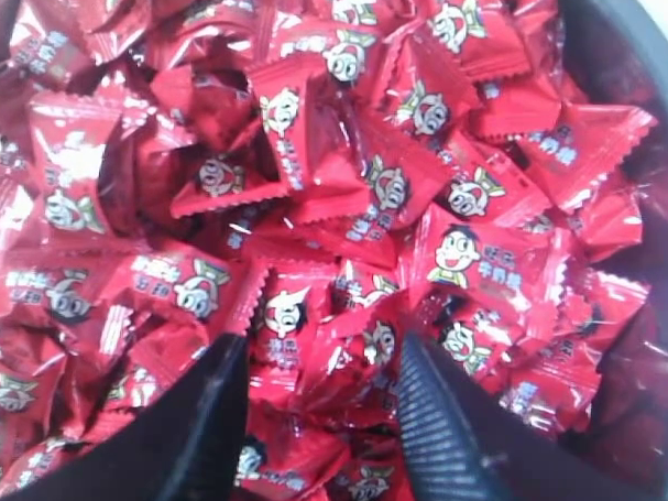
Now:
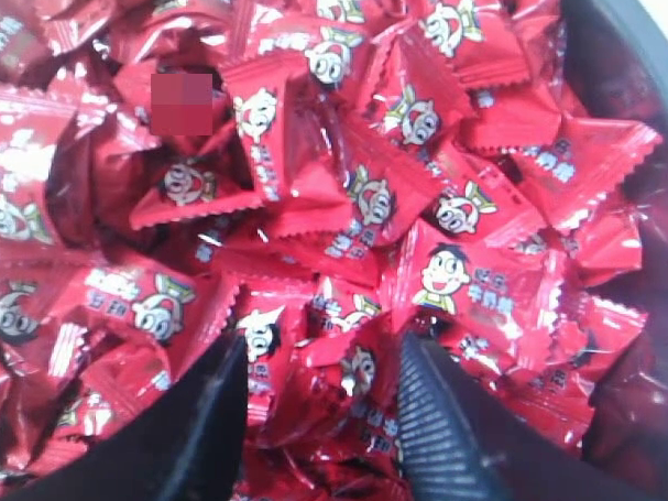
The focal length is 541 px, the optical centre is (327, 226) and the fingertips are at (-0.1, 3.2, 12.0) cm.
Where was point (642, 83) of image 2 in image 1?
[638, 70]
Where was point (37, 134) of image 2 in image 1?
[88, 136]
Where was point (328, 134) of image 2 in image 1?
[346, 128]
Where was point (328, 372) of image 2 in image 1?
[351, 343]
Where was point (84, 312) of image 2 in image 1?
[131, 294]
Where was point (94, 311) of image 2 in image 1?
[140, 292]
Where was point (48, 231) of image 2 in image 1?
[100, 222]
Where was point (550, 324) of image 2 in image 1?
[557, 297]
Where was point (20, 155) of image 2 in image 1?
[74, 154]
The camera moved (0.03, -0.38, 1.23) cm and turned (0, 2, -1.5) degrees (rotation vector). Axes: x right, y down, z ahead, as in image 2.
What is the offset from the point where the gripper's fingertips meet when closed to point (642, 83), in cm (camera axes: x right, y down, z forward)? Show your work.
Same point in image 1: (638, 70)
Lens distortion: small
With the camera's turn undone = (638, 70) rotated by (0, -2, 1.5) degrees = (617, 81)
Disparity in x = 617 - 642 = -25 px
Pixels from centre = 617 - 327 = 290 px
Depth = (focal length * move right - pixels from centre * move ahead) / disparity = (541 * 0.03 - 290 * 1.23) / (-25) = (16.23 - 356.7) / (-25) = -340.47 / (-25) = 13.6 cm
Right of the camera ~ 7.8 cm
Down from the camera ~ -3.5 cm
From the fingertips = (right, down, depth) - fingertips = (7.8, -3.5, 13.6) - (-0.1, 3.2, 12.0) = (7.9, -6.7, 1.6) cm
Would closing now pinch that exact spot? no
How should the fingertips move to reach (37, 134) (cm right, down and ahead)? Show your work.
Same point in image 1: (88, 136)
Lens distortion: small
With the camera's turn undone = (88, 136) rotated by (0, -2, 1.5) degrees = (68, 128)
Disparity in x = 68 - 37 = 31 px
Pixels from centre = 68 - 327 = -259 px
Depth = (focal length * move right - pixels from centre * move ahead) / disparity = (541 * 0.03 - (-259) * 1.23) / 31 = (16.23 - (-318.57)) / 31 = 334.8 / 31 = 10.8 cm
Right of the camera = (x - centre x) * depth / focal length = (37 - 327) * 10.8 / 541 = -5.8 cm
Down from the camera = (y - centre y) * depth / focal length = (134 - 226) * 10.8 / 541 = -1.8 cm
From the fingertips = (right, down, depth) - fingertips = (-5.8, -1.8, 10.8) - (-0.1, 3.2, 12.0) = (-5.7, -5.0, -1.2) cm
Would closing now pinch that exact spot? no
